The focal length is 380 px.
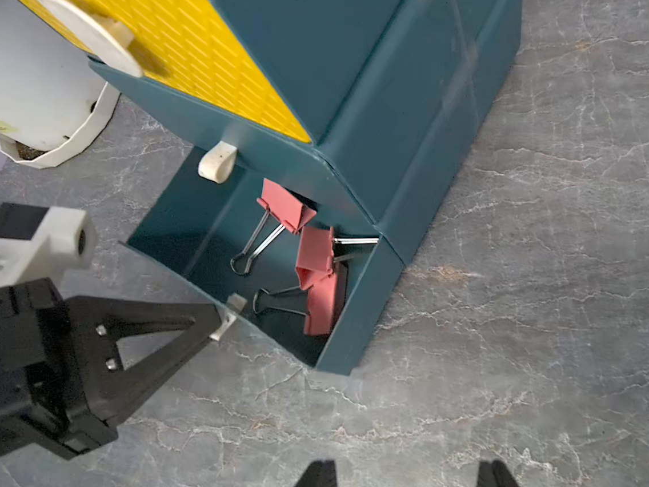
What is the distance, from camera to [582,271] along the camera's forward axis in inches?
9.22

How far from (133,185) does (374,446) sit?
35.3cm

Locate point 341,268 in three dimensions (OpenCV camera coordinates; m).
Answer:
(0.015, 0.018, 0.293)

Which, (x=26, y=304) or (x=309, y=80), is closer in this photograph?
(x=309, y=80)

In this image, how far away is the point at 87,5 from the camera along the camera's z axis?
6.97 inches

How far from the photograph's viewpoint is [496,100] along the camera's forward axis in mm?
308

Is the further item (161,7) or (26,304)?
(26,304)

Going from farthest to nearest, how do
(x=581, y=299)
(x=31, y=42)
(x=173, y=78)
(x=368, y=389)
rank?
(x=31, y=42) → (x=368, y=389) → (x=581, y=299) → (x=173, y=78)

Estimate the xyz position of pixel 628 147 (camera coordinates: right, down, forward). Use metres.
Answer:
(0.223, -0.067, 0.249)

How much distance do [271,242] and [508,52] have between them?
0.791ft

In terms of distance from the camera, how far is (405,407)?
0.256 metres

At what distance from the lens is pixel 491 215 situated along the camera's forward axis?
10.88 inches

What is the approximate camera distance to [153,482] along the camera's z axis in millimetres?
322

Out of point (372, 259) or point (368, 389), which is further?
point (368, 389)

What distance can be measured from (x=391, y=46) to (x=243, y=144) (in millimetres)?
95

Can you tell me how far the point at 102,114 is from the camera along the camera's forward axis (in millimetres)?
500

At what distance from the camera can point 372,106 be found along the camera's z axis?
0.177 meters

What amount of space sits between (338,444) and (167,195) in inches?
8.70

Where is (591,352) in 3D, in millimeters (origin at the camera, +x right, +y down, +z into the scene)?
(171, 65, 215)

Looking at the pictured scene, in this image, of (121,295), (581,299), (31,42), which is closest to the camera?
(581,299)

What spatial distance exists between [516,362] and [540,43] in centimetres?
25.4

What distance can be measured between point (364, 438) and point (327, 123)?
0.201m

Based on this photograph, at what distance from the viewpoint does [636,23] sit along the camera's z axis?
0.278 m
